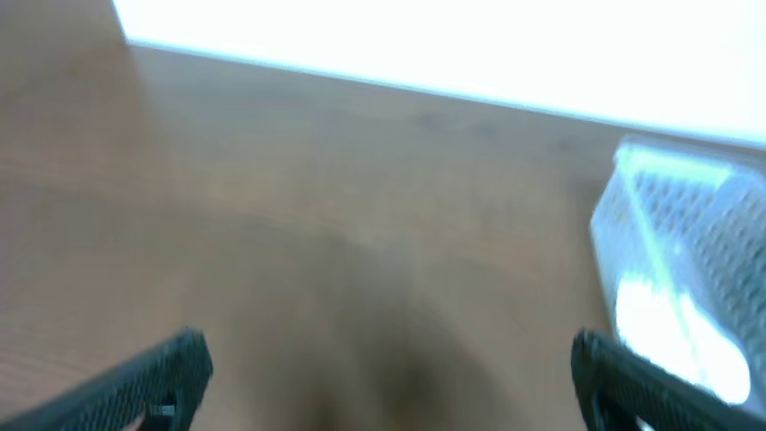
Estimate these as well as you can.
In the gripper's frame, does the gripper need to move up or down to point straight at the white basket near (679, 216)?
It's down.
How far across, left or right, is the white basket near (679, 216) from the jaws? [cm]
About 30.1 cm right.
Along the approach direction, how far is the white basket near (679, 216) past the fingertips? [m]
About 0.285 m along the axis.
